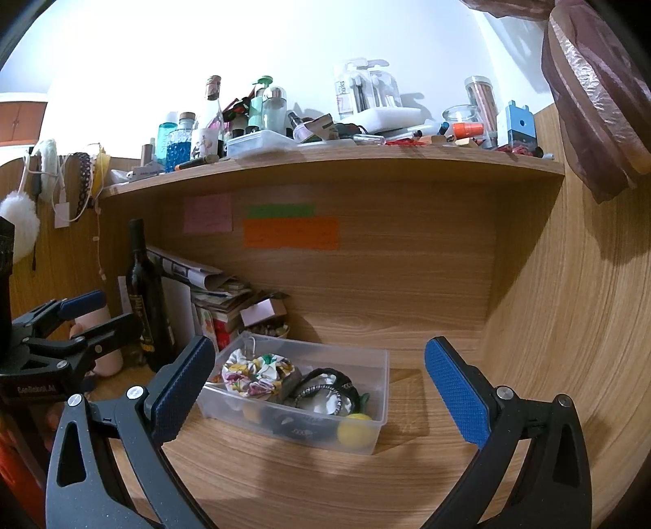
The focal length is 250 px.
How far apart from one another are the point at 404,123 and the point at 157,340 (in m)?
0.531

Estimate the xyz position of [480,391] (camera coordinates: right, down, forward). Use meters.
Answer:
(0.056, 0.042, 0.065)

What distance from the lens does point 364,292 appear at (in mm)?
494

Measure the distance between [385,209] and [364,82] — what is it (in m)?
0.245

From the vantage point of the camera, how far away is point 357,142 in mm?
240

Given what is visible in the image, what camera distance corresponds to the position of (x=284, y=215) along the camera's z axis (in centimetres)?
49.6

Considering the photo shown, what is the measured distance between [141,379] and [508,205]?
2.456ft

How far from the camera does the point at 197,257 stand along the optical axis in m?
0.570

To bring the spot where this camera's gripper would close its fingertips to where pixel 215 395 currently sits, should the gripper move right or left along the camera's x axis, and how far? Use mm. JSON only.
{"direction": "left", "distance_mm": 136}

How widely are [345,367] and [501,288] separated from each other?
0.318 m

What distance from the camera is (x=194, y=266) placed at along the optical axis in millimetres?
431

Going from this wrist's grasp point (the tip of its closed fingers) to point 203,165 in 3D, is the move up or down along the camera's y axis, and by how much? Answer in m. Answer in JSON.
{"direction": "up", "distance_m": 0.169}

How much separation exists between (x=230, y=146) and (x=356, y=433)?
356mm

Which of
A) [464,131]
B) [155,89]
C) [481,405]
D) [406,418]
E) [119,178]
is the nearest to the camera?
[481,405]

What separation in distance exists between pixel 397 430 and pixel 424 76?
644mm

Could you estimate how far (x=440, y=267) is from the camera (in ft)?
1.457

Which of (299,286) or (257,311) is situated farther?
(299,286)

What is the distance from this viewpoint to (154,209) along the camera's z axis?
1.763 feet

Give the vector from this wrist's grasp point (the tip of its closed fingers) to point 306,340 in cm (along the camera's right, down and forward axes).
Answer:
(-2.9, 12.1, 41.4)

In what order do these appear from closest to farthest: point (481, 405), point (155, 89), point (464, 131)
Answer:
point (481, 405)
point (464, 131)
point (155, 89)

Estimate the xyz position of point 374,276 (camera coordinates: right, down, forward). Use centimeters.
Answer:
(10.7, 1.3, 48.1)

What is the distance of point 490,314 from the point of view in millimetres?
411

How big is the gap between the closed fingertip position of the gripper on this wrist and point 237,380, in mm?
200

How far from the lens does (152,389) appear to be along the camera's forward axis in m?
0.066

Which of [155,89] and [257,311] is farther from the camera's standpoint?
[155,89]

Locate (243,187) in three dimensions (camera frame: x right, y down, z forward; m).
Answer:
(-0.156, -0.168, 0.481)

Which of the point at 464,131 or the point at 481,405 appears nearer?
the point at 481,405
